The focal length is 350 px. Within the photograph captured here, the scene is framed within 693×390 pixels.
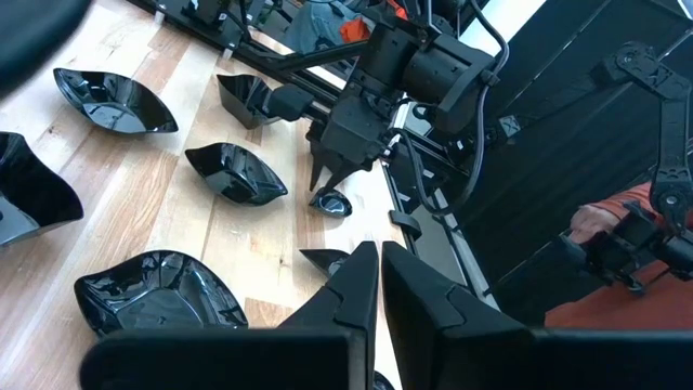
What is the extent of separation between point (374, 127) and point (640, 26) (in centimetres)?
234.0

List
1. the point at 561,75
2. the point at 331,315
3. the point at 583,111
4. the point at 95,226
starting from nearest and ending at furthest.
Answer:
the point at 331,315 < the point at 95,226 < the point at 583,111 < the point at 561,75

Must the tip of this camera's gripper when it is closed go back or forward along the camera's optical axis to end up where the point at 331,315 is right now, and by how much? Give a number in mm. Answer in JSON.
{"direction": "back", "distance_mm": 48}

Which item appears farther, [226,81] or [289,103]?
[226,81]

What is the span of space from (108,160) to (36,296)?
0.457ft

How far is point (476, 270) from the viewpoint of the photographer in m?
2.320

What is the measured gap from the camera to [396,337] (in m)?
0.086

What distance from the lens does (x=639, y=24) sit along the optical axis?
6.198 feet

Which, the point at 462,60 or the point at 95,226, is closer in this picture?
the point at 95,226

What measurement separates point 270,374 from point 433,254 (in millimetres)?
2306

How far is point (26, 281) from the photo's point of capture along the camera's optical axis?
22.2 centimetres

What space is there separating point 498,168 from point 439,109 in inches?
91.97

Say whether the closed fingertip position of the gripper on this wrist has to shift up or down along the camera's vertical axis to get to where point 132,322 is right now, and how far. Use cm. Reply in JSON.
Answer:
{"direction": "down", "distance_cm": 6.2}

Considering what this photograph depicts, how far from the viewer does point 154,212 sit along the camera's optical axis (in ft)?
1.016

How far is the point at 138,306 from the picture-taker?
0.766 ft

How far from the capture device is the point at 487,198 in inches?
96.30

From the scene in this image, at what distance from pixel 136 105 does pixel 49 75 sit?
83 mm

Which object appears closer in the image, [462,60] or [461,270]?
[462,60]

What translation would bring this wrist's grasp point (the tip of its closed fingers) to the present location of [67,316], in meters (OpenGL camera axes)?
(-0.190, -0.057, -0.113)

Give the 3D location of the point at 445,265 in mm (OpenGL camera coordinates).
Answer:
(618, -430, -2238)

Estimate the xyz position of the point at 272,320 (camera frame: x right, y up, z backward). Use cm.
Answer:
(-6.7, -10.7, -30.7)

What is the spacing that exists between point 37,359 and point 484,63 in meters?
0.384

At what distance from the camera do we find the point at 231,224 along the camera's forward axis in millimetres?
352

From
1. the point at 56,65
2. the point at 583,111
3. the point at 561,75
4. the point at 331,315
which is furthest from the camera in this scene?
the point at 561,75

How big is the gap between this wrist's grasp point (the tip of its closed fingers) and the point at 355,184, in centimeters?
43.9

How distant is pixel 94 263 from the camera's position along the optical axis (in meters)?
0.253

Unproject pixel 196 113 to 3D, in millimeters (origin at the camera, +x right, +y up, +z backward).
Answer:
(-192, 107, -439)
